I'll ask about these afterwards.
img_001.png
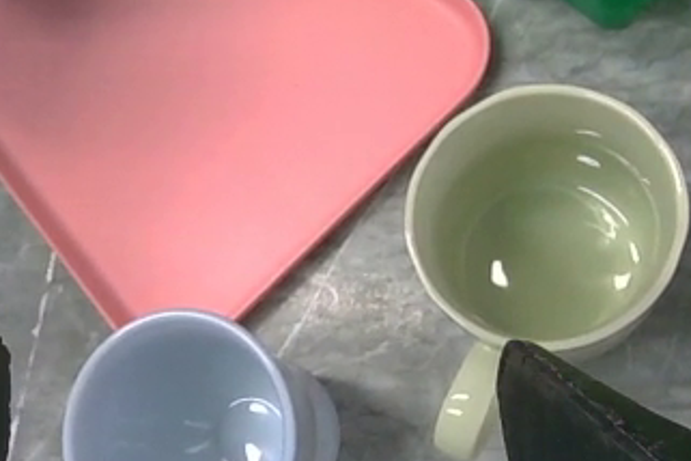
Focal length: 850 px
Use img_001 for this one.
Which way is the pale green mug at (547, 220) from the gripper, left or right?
Right, I think.
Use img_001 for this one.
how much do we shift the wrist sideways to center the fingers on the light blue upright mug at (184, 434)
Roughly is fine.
Estimate: 4 cm left.
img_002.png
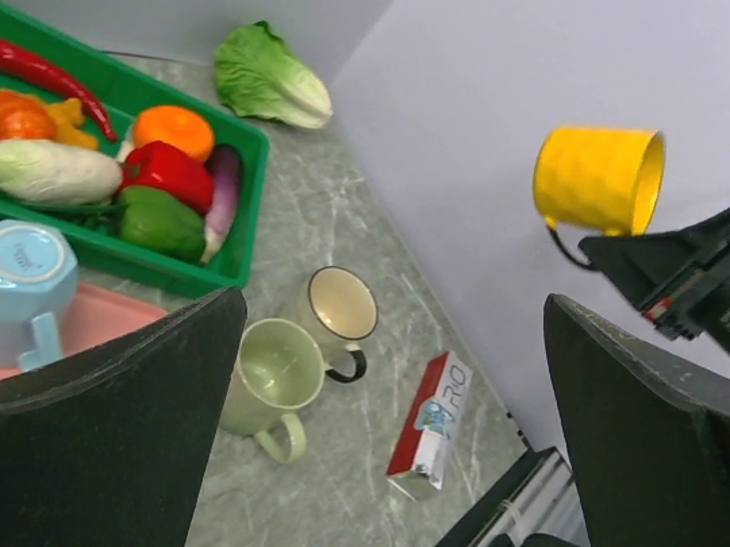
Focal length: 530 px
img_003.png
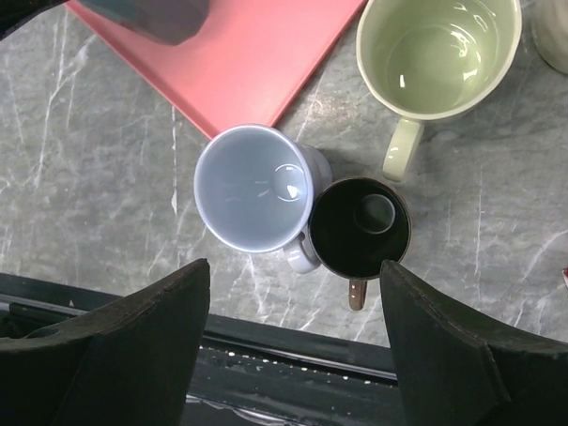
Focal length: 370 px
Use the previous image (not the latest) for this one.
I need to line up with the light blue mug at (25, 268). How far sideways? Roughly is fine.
It comes to 26 cm left.
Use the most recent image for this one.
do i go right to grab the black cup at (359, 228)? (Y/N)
Y
